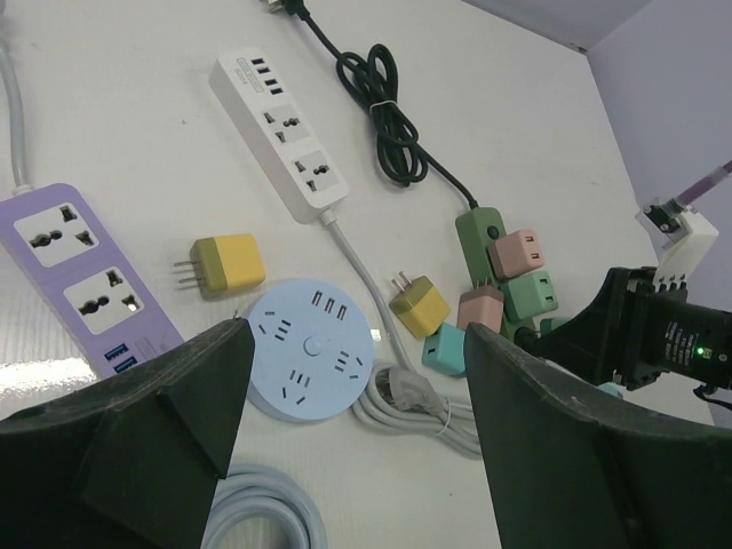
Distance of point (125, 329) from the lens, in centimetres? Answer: 27.4 centimetres
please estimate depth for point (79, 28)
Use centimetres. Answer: 34.7 centimetres
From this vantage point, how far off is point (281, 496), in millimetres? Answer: 282 millimetres
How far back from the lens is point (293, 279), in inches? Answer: 14.9 inches
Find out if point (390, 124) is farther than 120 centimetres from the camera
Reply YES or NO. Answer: NO
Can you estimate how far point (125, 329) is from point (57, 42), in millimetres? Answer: 235 millimetres
